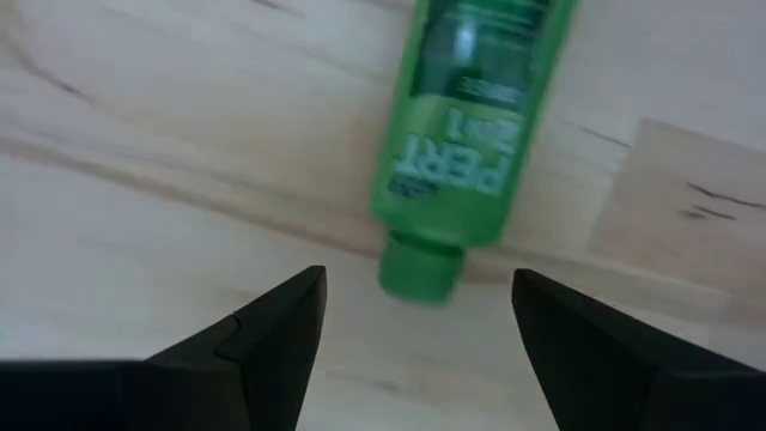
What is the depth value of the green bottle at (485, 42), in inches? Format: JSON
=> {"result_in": 3}
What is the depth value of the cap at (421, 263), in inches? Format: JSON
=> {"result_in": 4}
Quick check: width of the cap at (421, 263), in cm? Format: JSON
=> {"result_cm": 2}
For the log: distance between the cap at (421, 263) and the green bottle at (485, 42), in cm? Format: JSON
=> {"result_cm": 6}
